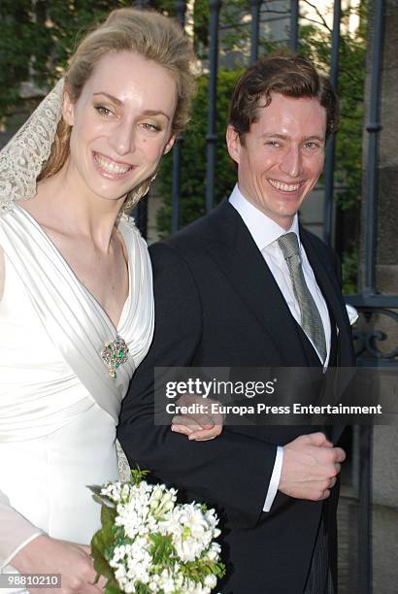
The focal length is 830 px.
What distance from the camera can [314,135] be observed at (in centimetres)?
285

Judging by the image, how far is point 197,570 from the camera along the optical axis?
1.95m

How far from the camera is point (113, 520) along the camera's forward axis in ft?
6.60

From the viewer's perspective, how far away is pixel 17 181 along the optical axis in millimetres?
2373

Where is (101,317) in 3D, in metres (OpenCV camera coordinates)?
(-0.27, 0.06, 2.33)

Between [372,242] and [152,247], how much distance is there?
1181mm

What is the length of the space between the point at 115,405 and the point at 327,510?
0.89 metres

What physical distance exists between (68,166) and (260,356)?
2.74 feet

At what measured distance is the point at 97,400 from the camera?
231 cm

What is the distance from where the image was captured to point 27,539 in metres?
2.10

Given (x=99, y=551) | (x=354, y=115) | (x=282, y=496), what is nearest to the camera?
(x=99, y=551)

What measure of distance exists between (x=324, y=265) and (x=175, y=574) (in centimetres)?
156

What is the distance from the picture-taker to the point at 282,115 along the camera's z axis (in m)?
2.81

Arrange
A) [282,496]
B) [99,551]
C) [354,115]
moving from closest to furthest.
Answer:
[99,551] < [282,496] < [354,115]

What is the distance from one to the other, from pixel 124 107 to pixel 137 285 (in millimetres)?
539

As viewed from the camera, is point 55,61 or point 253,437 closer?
point 253,437

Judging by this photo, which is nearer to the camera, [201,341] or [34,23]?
[201,341]

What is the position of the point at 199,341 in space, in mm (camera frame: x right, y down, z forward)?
(2, 138, 2584)

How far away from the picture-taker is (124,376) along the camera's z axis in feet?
7.89

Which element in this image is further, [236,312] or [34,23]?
[34,23]

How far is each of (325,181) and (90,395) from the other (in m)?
1.87

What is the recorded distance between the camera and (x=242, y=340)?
8.59ft

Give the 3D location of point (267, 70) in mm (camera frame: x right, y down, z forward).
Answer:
(237, -785, 2873)
